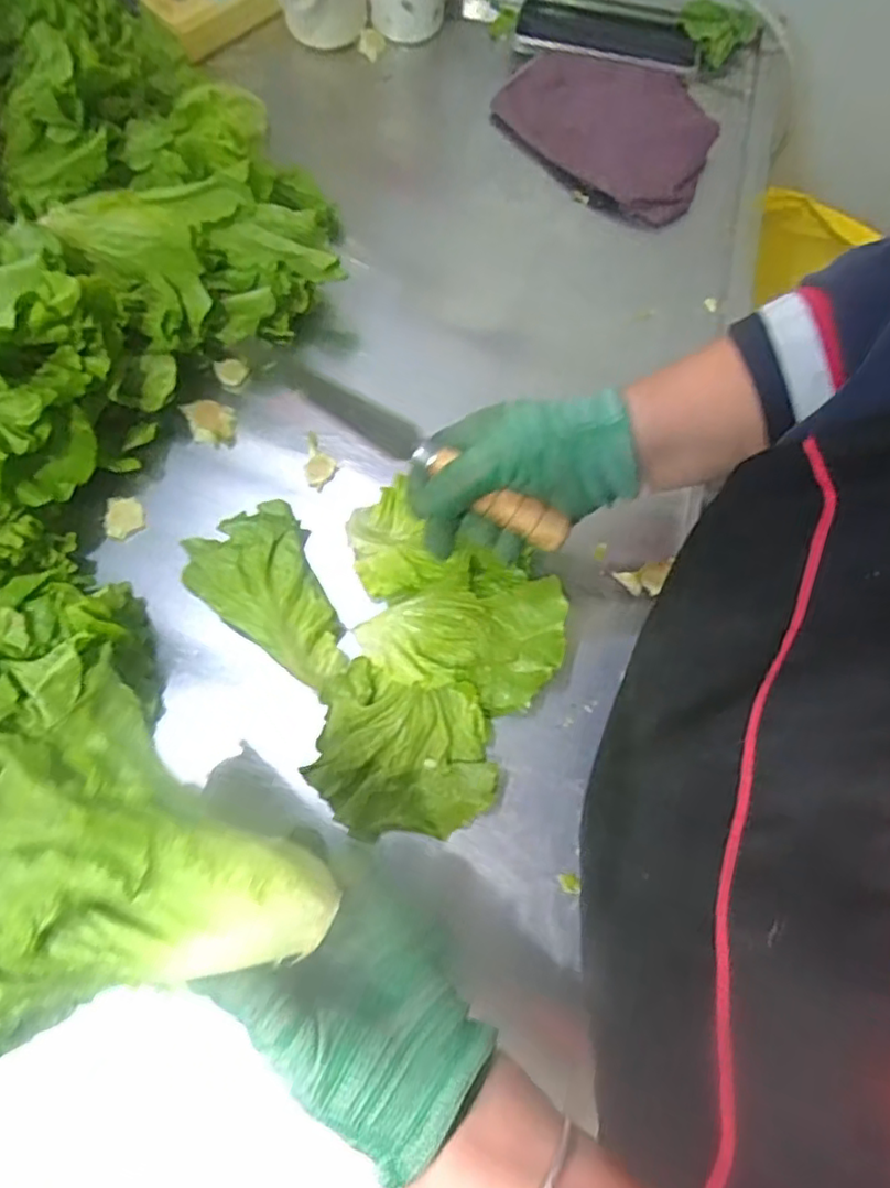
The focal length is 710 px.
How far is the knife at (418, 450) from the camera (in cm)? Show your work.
Edges: (276, 368), (566, 542)
True size across the view ≈ 18.7 cm
Size in pixels = √((566 - 276)² + (542 - 368)²) = 338 px
Distance from the camera = focal length × true size / size in pixels = 710 × 18.7 / 338 = 39.3 cm
